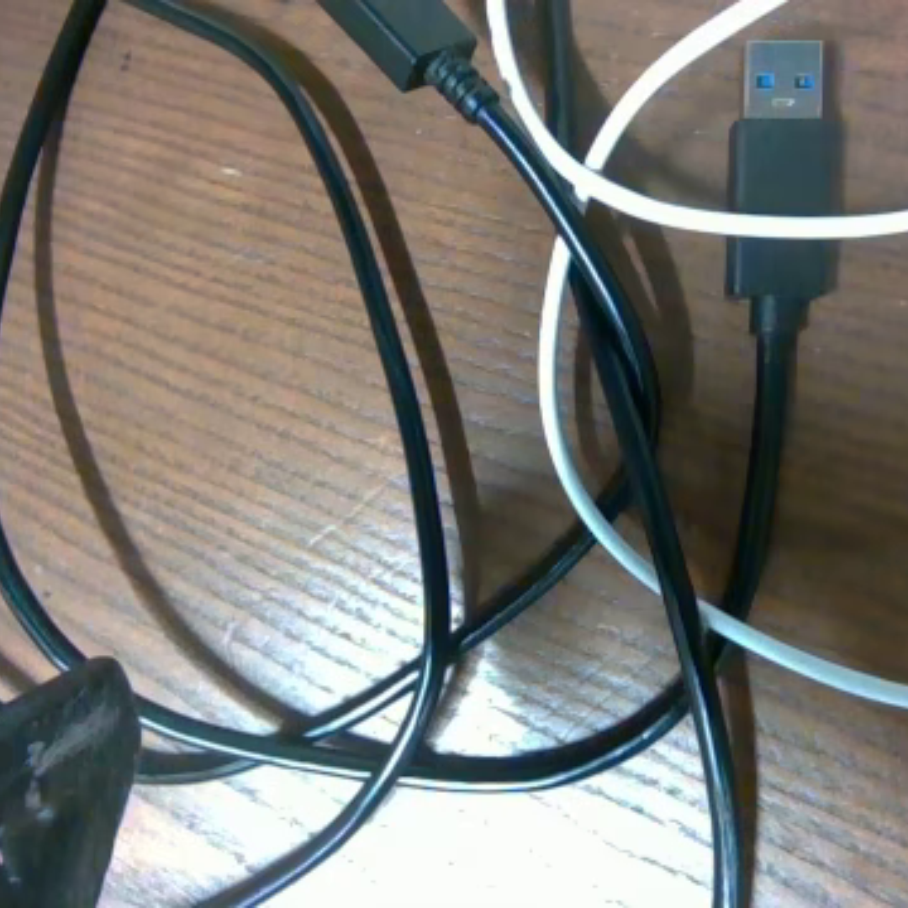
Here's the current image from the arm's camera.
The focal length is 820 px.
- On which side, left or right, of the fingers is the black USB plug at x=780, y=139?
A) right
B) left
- A
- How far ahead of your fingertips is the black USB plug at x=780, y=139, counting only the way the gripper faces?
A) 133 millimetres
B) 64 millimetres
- B
